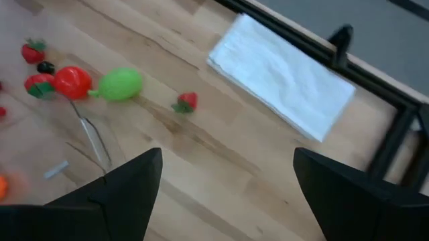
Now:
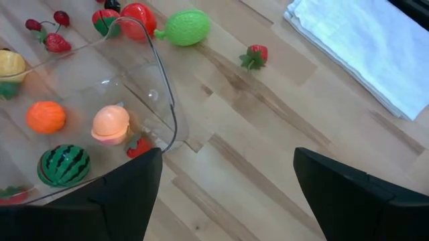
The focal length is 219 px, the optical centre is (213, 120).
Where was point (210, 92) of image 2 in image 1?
[150, 138]
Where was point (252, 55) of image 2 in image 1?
[182, 103]
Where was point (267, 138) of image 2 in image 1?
[207, 174]
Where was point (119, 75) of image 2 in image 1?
[60, 134]
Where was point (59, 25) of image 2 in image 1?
out of view
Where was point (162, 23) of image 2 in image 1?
[98, 79]
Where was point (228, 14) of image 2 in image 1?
[159, 65]
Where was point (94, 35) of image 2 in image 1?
[30, 98]
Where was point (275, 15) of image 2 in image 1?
[200, 62]
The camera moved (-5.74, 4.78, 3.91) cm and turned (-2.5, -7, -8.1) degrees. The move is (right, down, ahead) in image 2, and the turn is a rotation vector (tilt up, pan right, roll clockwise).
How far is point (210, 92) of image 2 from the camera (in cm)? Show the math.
Same point in image 1: (150, 138)
Lens distortion: small
With the camera's turn undone = (150, 138) rotated by (2.5, 7, 8.1) degrees = (177, 121)
Shift in x = 177 − 210 = -33 px
Pixels from centre = 177 − 213 = -36 px
Depth = (focal length × move right − pixels from centre × move ahead) ÷ shift = (219 × (-5.74) − (-36) × 3.91) ÷ (-33) = (-1257.06 − (-140.76)) ÷ (-33) = -1116.3 ÷ (-33) = 33.8 cm
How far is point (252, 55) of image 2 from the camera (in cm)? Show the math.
Same point in image 1: (182, 103)
Lens distortion: small
With the camera's turn undone = (182, 103) rotated by (2.5, 7, 8.1) degrees = (212, 91)
Shift in x = 212 − 252 = -40 px
Pixels from centre = 212 − 213 = -1 px
Depth = (focal length × move right − pixels from centre × move ahead) ÷ shift = (219 × (-5.74) − (-1) × 3.91) ÷ (-40) = (-1257.06 − (-3.91)) ÷ (-40) = -1253.15 ÷ (-40) = 31.3 cm
